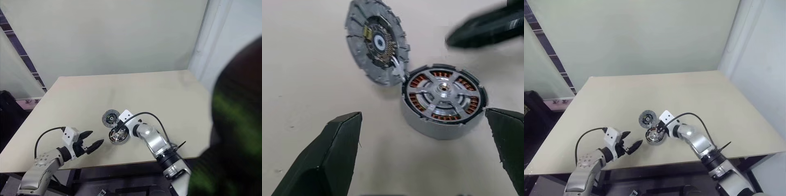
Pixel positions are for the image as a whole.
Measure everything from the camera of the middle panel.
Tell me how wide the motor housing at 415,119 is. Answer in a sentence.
From the image, the width of the motor housing at 415,119 is estimated at 79 millimetres.
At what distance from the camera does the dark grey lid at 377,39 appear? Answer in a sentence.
From the lens, the dark grey lid at 377,39 is about 173 millimetres away.
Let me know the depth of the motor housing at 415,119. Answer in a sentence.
In this image, the depth of the motor housing at 415,119 is roughly 165 millimetres.
